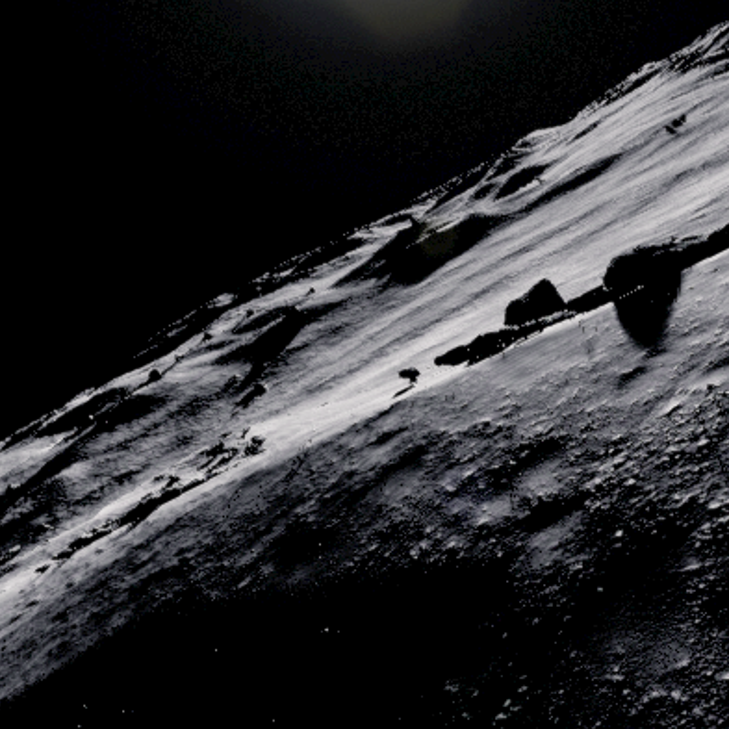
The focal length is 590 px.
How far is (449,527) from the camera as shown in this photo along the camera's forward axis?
19.5 feet

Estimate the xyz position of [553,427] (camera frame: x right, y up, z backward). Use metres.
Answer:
(2.08, -0.69, -6.25)

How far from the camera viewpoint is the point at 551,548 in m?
4.68

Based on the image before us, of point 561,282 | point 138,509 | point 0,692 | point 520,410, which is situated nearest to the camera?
point 520,410

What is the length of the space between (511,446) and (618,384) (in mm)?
1357

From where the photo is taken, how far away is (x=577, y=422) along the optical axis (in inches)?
238

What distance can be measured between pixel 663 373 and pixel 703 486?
2.08m

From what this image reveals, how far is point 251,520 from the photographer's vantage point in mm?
9889

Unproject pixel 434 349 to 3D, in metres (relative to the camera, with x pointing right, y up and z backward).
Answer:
(6.15, 1.25, -49.62)

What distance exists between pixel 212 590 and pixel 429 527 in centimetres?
394

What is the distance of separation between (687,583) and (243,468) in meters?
12.0

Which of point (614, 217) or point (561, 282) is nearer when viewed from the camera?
point (561, 282)

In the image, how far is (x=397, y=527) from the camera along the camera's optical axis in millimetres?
6627

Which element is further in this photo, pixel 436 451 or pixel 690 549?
pixel 436 451

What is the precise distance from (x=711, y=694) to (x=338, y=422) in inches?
382

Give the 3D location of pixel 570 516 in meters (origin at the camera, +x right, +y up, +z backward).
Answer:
(1.74, -1.28, -4.81)

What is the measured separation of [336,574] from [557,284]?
4588 centimetres

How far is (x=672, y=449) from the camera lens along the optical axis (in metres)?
4.50

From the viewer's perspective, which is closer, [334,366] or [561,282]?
[561,282]

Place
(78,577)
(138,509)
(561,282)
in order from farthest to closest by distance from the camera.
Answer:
(561,282), (138,509), (78,577)

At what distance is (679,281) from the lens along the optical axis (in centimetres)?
732

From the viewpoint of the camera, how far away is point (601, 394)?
620 centimetres

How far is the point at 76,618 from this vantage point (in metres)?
12.1
